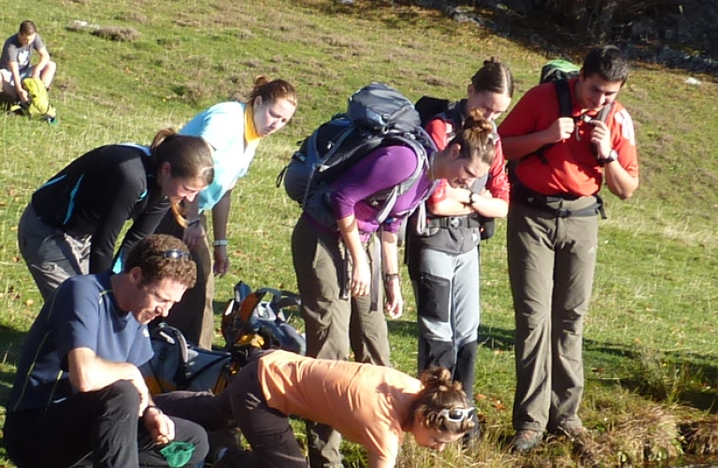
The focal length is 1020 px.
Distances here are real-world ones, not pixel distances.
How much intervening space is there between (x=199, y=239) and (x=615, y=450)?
2.99m

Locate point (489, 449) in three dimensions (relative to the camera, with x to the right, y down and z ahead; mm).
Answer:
(769, 1270, 6004)

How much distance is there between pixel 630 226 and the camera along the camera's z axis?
1636cm

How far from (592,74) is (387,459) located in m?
2.50

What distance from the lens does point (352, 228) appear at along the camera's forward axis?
5035mm

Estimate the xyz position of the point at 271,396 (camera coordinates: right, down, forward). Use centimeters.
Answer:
(-40, 74, 466)

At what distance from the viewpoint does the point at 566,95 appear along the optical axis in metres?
5.85

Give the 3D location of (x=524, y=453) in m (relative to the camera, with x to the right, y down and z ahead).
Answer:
(1.01, 1.33, 6.20)

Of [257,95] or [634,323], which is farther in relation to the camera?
[634,323]

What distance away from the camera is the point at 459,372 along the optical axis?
5852 mm

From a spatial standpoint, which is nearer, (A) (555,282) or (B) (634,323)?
(A) (555,282)

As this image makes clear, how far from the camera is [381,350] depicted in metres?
5.61

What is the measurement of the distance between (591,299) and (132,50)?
15259 millimetres

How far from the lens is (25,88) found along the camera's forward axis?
1391 centimetres

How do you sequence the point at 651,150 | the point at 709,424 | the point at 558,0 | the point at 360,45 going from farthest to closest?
the point at 558,0 > the point at 360,45 > the point at 651,150 > the point at 709,424

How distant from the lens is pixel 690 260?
1466 cm

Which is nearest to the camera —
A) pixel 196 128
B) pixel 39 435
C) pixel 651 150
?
pixel 39 435

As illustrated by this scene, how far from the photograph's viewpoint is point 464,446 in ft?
19.7

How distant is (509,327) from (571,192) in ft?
11.5

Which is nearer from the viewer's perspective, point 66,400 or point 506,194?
point 66,400

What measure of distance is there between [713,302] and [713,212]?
31.9ft

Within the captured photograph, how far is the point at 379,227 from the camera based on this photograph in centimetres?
538

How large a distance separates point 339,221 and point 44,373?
5.19 ft
